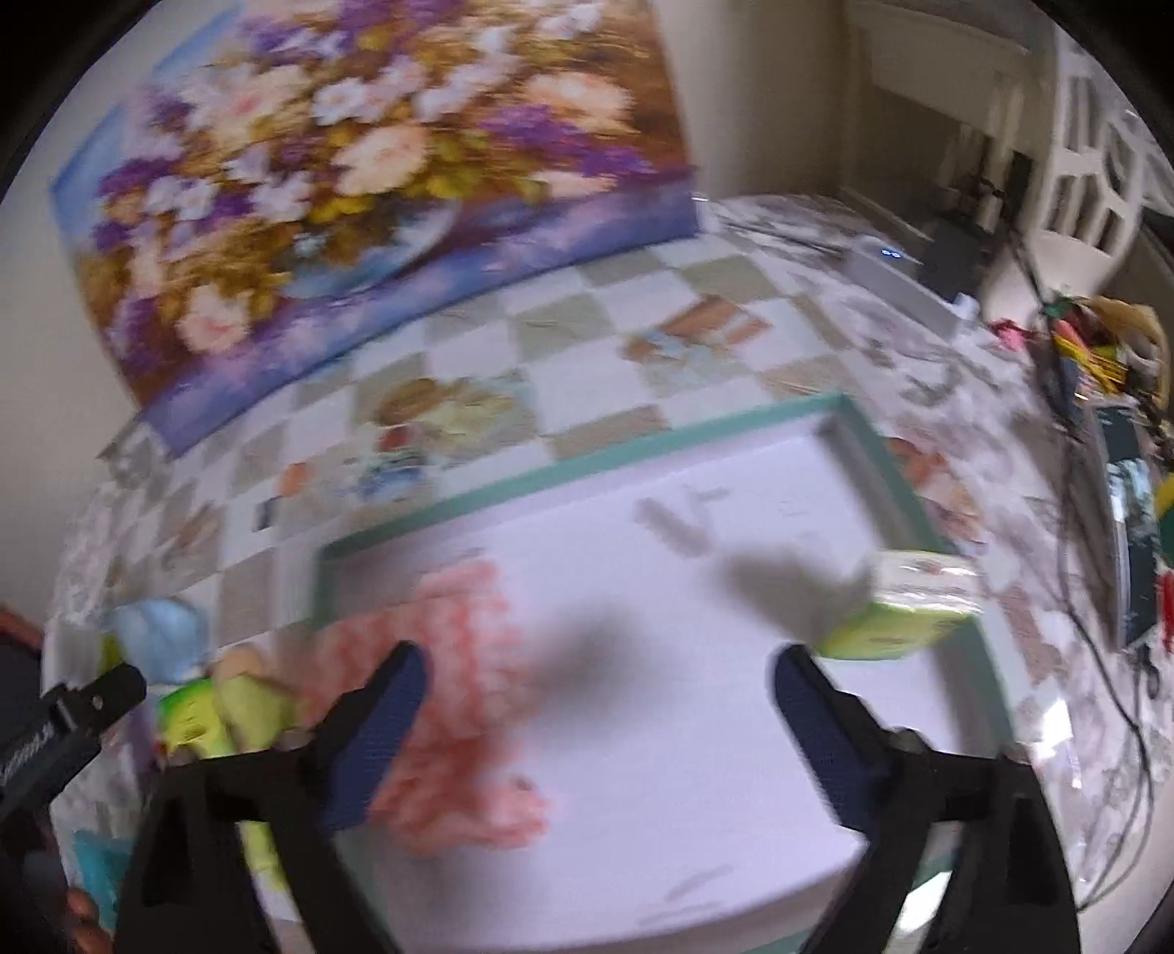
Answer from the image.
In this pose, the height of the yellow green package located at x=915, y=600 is 6.7 cm.
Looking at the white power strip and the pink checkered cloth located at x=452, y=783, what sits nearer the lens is the pink checkered cloth.
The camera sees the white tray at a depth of 20.4 cm.
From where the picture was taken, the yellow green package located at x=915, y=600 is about 12.1 cm away.
